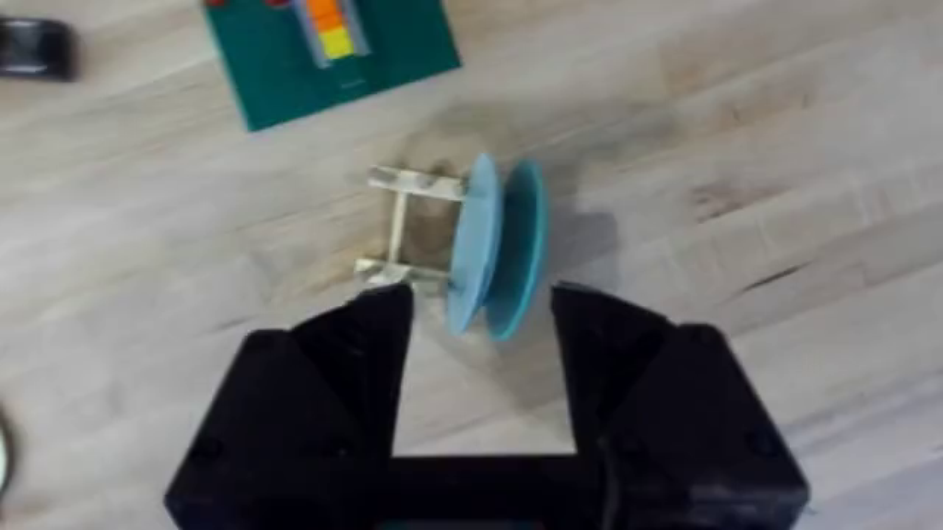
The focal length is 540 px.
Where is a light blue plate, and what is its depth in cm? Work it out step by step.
Position in the image: (482, 206)
Opposite edges: (459, 332), (492, 159)
Apparent span = √((492 - 459)² + (332 - 159)²) = 176 px
Actual span ≈ 10.0 cm
Depth = focal length · actual span / apparent span = 540 · 10.0 / 176 = 30.7 cm
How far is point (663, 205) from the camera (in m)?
0.40
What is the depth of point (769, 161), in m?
0.40
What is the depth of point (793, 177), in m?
0.40
